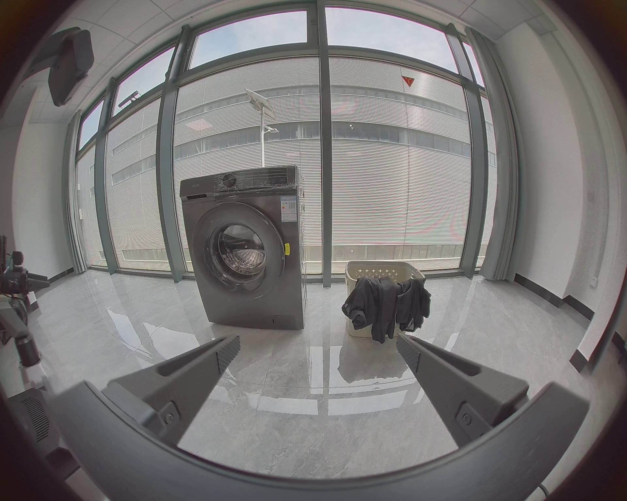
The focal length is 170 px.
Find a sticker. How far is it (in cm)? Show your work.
Pixel: (288, 202)
Opposite edges: (288, 196), (289, 222)
Apparent size = √((289 - 288)² + (222 - 196)²) = 26 px
True size ≈ 10.8 cm
Depth = focal length · true size / apparent size = 170 · 10.8 / 26 = 70.6 cm
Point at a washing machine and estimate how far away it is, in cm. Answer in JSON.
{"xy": [242, 218], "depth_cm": 69.4}
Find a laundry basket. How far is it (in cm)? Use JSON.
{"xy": [399, 270], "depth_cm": 92.5}
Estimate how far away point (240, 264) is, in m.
0.847
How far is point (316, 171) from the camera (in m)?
1.248
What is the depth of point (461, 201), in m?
1.289
